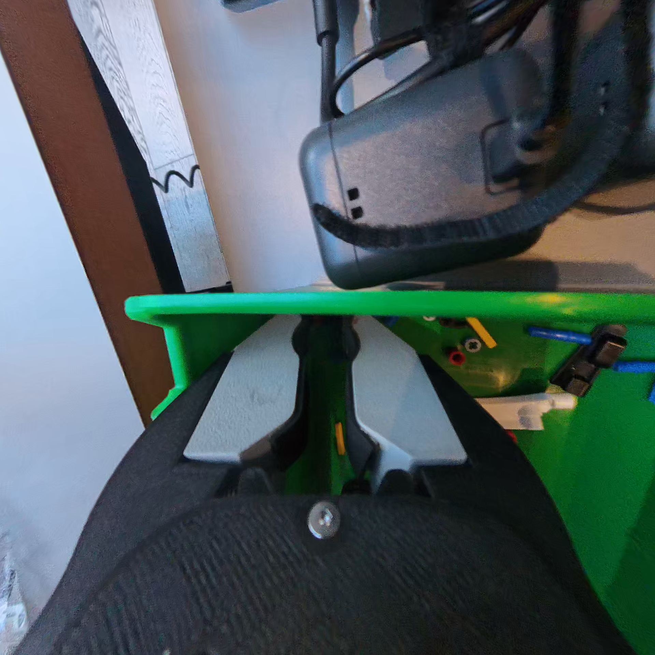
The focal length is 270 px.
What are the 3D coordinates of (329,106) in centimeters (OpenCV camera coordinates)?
(0.1, -8.8, 10.9)

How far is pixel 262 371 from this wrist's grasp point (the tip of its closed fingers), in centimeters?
7.4

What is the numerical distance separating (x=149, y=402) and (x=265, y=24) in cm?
18.9

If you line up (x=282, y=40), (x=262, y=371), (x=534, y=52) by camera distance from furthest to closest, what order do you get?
(x=282, y=40) > (x=534, y=52) > (x=262, y=371)

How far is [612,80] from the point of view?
0.070 m

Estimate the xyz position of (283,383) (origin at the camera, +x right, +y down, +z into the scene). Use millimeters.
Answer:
(-13, 17, 83)

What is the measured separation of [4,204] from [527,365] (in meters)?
0.248

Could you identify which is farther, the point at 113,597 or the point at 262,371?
the point at 262,371

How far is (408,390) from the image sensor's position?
0.081 m

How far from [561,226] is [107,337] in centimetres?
20.6

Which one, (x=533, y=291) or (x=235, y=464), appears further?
(x=533, y=291)

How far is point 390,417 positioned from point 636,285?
0.459 feet

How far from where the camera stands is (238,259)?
17.0 cm

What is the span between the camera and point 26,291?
123 mm

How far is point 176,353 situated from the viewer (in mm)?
87

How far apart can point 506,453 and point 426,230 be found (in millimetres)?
57

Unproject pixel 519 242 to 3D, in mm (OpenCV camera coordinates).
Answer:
(47, -21, 68)

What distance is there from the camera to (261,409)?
0.075 metres

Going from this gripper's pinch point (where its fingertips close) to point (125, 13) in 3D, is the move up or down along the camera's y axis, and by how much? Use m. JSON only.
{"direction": "up", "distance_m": 0.149}

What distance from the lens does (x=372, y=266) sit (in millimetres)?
78

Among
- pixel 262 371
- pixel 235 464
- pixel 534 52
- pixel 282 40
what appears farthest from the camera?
pixel 282 40

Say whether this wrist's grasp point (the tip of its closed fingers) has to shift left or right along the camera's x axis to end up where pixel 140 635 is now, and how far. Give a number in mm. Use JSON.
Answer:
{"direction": "left", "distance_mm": 26}

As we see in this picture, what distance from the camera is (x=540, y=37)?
0.356ft

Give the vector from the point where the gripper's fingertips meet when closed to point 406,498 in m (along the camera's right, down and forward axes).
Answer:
(0.015, 0.048, -0.099)

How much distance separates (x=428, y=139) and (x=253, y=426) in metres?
0.083

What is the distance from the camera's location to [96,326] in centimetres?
11.6

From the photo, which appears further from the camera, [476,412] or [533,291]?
[533,291]
